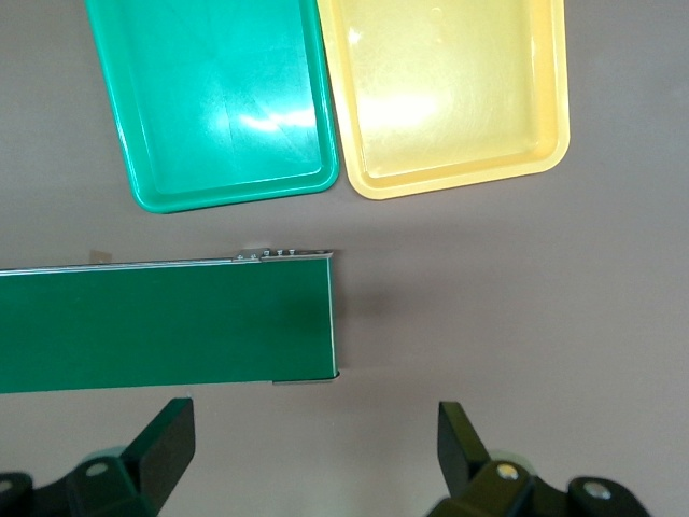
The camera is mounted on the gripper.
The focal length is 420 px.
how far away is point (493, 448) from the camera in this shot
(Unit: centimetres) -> 60.8 cm
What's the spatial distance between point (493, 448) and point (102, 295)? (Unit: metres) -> 0.566 m
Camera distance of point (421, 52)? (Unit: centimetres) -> 48.5 cm
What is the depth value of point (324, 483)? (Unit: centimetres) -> 62.1 cm
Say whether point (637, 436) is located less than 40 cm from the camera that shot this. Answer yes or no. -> No
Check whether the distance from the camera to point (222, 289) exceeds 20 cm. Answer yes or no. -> Yes
